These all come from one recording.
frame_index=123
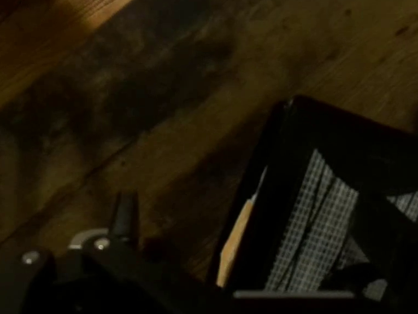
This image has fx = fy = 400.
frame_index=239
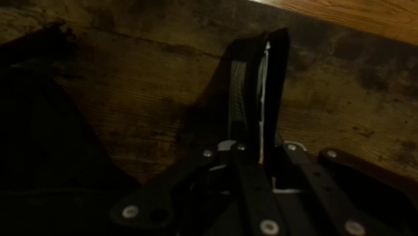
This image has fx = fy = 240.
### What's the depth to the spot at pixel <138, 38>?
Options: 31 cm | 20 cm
20 cm

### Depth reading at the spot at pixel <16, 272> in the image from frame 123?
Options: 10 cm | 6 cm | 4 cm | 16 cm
10 cm

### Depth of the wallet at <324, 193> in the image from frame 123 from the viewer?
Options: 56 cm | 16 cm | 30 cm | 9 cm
16 cm

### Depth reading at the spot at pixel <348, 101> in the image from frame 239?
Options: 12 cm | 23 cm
23 cm

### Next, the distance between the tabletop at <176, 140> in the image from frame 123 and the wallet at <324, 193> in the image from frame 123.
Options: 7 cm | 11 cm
7 cm

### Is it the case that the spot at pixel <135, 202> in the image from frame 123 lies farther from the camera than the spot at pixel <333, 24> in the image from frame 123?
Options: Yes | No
No

